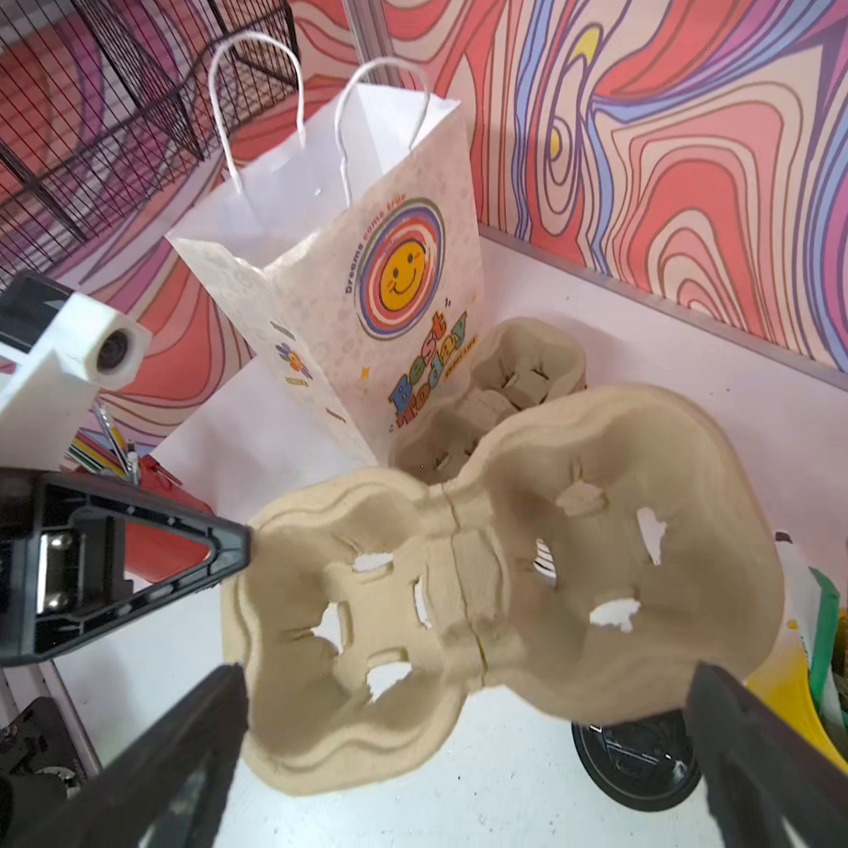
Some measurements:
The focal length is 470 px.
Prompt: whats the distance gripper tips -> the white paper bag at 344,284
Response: The gap is 31.5 centimeters.

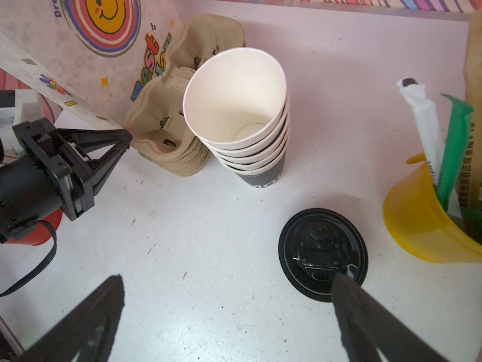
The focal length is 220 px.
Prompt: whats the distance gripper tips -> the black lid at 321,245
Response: The gap is 20.8 centimeters.

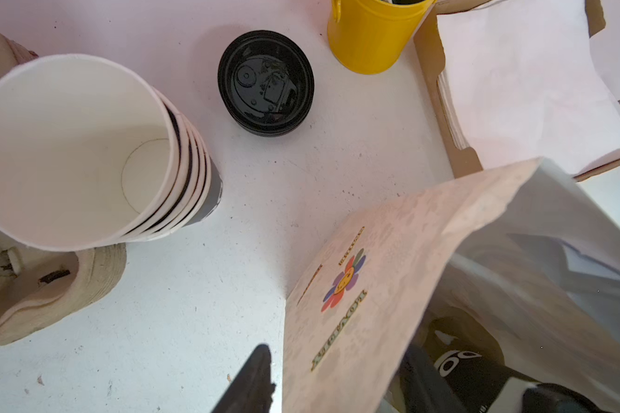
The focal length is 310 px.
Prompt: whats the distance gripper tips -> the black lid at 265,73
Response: The gap is 28.2 centimeters.

